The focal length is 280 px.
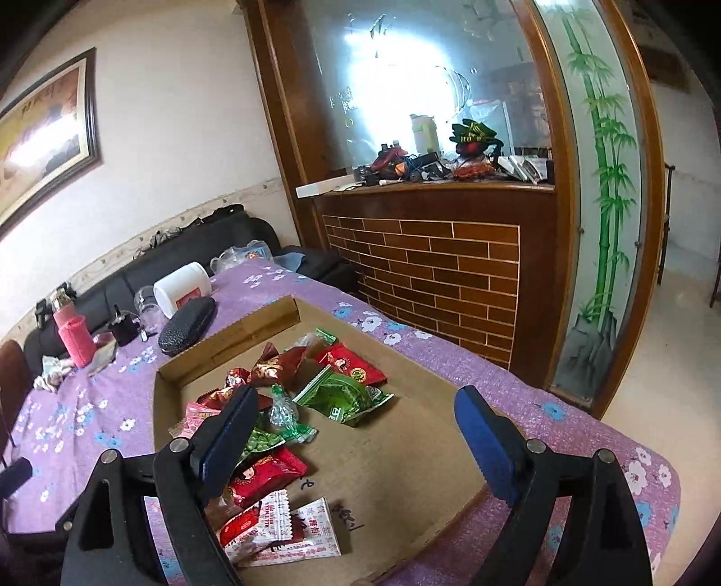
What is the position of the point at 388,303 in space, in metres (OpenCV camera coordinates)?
(0.137, -0.034, 1.176)

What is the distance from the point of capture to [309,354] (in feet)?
0.889

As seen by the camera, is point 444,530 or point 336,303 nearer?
point 444,530

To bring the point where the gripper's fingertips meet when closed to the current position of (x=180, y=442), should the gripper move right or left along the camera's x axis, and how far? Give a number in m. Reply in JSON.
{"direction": "left", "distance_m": 0.055}

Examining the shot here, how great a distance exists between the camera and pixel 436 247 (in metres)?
0.844

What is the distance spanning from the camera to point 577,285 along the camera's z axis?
0.644 meters

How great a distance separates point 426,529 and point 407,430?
0.261ft

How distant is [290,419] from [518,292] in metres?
0.746

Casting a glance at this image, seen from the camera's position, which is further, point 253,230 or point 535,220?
point 253,230

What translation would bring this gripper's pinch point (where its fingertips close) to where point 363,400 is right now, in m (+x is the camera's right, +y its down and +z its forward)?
(0.004, 0.030, 0.069)

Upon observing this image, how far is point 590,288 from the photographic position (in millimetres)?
614

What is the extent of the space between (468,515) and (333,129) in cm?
160.6

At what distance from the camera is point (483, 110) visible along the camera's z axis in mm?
609

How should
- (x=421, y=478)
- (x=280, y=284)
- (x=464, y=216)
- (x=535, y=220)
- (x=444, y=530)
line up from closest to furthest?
(x=444, y=530)
(x=421, y=478)
(x=280, y=284)
(x=535, y=220)
(x=464, y=216)

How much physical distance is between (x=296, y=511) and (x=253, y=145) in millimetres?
1975

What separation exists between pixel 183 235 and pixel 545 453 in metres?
1.723

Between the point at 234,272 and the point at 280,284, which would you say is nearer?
the point at 280,284

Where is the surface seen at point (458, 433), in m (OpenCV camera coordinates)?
(0.074, 0.088, 0.176)

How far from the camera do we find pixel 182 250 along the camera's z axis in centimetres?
130.0

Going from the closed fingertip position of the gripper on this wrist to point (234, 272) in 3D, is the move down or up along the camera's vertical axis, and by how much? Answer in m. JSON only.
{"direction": "up", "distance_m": 0.130}

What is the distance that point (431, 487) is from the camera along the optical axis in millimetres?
145

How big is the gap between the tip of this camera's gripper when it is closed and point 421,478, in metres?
0.086

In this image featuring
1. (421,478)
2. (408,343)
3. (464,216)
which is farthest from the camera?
(464,216)

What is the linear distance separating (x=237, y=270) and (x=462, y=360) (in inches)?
23.02

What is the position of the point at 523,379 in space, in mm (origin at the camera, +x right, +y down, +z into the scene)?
(590, 241, 824)

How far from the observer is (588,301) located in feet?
2.081

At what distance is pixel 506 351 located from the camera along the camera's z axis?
83.4 cm
